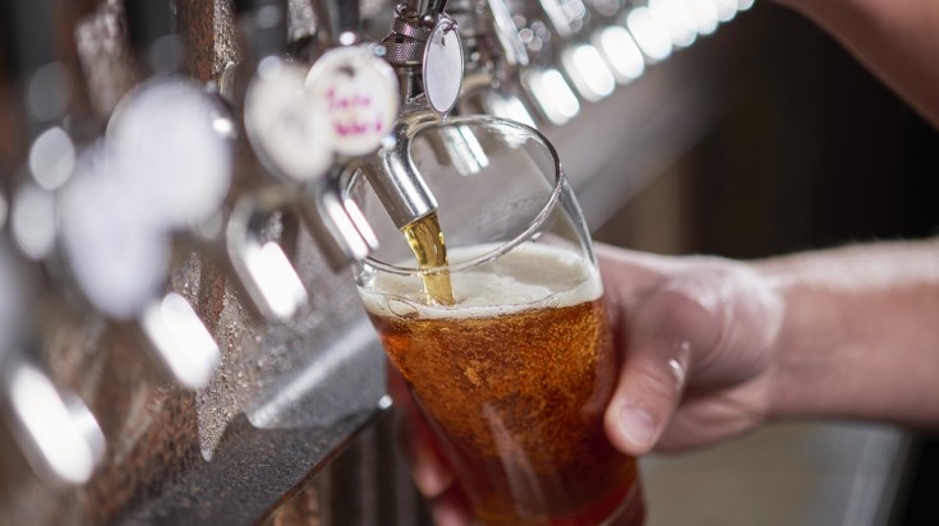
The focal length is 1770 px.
**Not the length, the width: how wide is the glass rim near x=500, y=245 (millimeters)? Just the number.**
69

**How far off is the glass rim near x=500, y=245 from whoever took this picture (millimeters)? Just the number.**
672

**Measure the width of the round white tap badge near x=354, y=98 from the image. [millimeters] Just the number.**
35

**How wide is the tap handle tag near x=171, y=152 from the gripper's point of view (millimeters)? Just the number.**
48

**distance from camera to the round white tap badge near x=354, y=98 (millimeters)? Just the number.**
573

